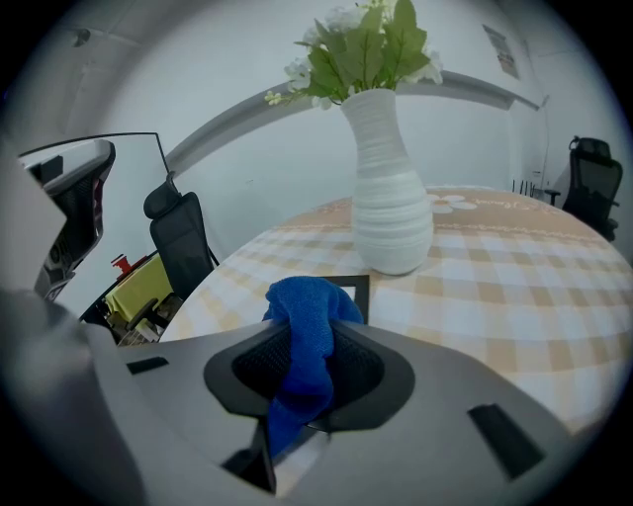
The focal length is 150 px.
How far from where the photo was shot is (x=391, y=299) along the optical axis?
143mm

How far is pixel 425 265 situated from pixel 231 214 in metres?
1.34

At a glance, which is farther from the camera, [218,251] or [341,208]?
[218,251]

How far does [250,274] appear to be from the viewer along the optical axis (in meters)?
0.28

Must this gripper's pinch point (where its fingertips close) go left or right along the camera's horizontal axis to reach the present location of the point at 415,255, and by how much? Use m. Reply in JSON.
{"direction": "right", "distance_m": 0.115}

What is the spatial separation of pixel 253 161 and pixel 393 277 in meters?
1.17

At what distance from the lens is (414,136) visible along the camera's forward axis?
0.80 m

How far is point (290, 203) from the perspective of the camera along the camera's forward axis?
1092mm

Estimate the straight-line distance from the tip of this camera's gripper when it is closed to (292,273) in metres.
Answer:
0.14

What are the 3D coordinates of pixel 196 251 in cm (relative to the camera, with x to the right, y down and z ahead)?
(-56.1, 1.6, 59.4)

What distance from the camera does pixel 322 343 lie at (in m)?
0.08

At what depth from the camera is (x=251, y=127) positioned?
0.84 meters

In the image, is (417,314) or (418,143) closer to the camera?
(417,314)

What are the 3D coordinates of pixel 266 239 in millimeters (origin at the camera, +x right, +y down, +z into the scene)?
(-147, -26, 434)

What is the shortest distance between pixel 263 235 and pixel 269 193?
2.335 ft

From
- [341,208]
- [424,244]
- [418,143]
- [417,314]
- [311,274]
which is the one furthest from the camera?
[418,143]

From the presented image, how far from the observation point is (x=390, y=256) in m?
0.15

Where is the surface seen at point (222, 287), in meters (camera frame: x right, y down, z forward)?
(-0.187, 0.078, 0.265)

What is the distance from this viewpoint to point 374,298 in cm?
15.2

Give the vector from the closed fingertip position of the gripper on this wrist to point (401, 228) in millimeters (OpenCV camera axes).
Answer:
(89, -72, 24)

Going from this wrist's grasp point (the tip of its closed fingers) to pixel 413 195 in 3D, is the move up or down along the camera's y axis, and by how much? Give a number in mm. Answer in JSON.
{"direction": "up", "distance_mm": 104}

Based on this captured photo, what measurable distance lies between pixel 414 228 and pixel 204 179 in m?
1.47

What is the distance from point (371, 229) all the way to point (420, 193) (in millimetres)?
63

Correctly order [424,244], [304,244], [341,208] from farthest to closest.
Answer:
[341,208]
[304,244]
[424,244]

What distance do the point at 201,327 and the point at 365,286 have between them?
0.24 meters

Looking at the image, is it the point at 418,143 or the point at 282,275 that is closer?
the point at 282,275

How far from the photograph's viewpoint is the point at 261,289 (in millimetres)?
228
